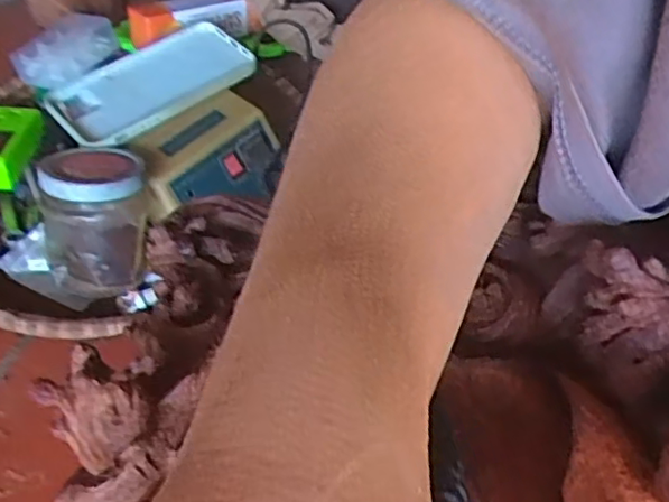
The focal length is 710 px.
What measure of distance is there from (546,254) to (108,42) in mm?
506

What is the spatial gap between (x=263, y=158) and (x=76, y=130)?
5.50 inches

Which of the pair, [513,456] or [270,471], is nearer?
[270,471]

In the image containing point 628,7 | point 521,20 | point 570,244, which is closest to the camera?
point 628,7

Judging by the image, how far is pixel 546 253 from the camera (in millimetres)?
283

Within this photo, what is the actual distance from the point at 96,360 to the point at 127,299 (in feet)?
0.872

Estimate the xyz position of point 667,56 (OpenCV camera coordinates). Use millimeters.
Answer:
(80, -47, 171)

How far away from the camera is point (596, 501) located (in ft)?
0.640

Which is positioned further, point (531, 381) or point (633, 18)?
point (531, 381)

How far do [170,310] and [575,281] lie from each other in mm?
160

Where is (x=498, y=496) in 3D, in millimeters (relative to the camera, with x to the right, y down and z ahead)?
(49, 74, 215)

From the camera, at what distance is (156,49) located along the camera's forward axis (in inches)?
22.30

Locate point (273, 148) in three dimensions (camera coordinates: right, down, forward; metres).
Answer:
(-0.048, -0.082, 0.567)

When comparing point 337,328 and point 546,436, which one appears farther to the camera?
point 546,436

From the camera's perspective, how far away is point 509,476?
225mm

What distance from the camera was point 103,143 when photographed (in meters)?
0.510

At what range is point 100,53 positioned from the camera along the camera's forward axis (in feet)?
2.107

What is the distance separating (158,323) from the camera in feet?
0.956

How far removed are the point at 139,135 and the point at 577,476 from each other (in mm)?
416

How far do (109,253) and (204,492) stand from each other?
1.370ft

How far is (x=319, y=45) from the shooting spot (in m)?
0.673

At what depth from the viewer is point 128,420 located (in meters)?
0.235

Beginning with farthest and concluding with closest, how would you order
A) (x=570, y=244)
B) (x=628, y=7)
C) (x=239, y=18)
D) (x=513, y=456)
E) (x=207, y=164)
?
(x=239, y=18) → (x=207, y=164) → (x=570, y=244) → (x=513, y=456) → (x=628, y=7)
